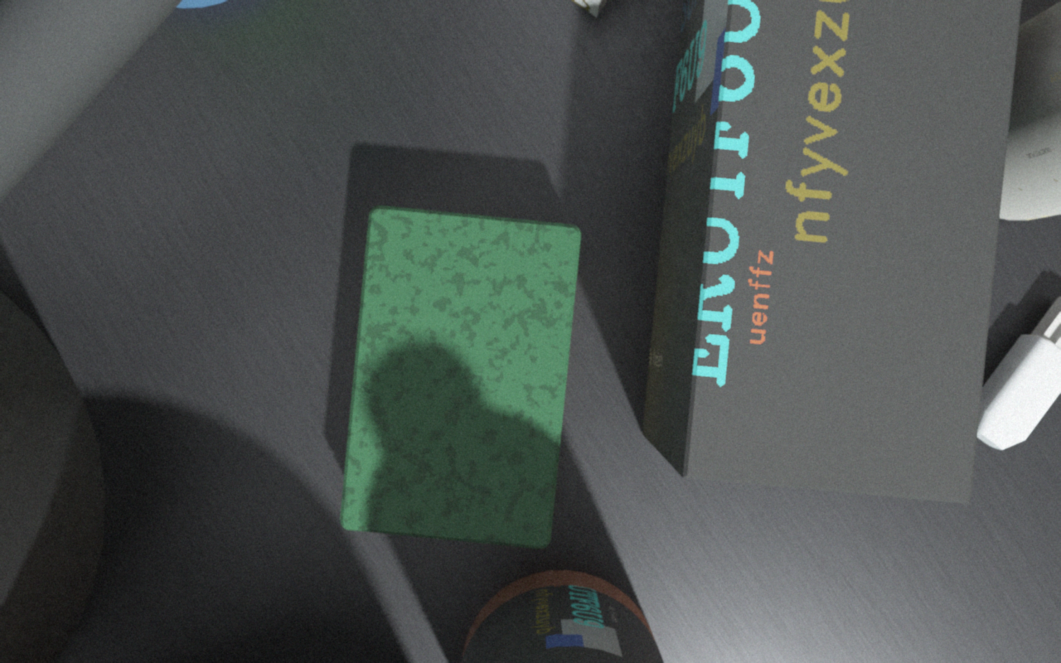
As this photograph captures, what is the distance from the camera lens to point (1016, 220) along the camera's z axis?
26.2cm

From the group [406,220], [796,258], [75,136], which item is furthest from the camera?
[75,136]

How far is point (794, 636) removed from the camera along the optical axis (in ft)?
0.887

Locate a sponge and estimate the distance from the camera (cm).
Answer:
(460,376), 24.3 cm

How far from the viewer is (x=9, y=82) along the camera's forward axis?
0.527 feet

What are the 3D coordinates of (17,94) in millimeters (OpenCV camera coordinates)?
(-93, -43, 162)

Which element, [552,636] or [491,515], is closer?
[552,636]

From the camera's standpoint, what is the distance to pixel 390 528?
0.244 m

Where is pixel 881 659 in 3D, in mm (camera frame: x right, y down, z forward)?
(106, 99, 270)

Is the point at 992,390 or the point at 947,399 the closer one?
the point at 947,399

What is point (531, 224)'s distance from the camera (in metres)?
0.242

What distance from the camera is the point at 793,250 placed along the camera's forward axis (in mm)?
196

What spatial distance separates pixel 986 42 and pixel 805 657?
17.9cm

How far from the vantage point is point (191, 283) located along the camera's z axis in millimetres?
268

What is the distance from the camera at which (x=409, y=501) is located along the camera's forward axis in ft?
0.799

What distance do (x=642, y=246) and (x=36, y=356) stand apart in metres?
0.179

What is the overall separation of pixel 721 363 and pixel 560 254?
64 mm

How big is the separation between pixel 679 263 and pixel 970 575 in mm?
138
